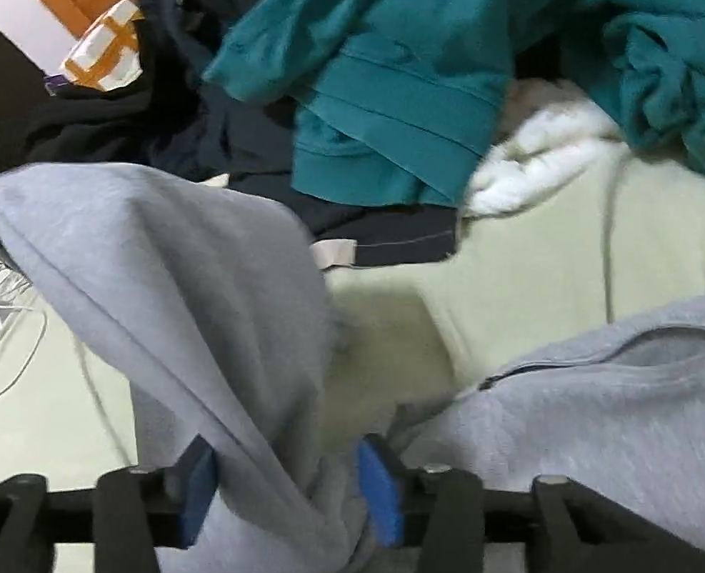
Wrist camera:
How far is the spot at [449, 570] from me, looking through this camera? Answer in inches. The depth is 2.4 in.
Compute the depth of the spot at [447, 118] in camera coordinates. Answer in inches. I'd say 14.5 in.
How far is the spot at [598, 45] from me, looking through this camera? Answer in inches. Close to 13.5 in.
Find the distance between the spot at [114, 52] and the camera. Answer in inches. It's 48.2 in away.
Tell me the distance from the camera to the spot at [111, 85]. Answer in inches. It's roughly 48.2 in from the lens.
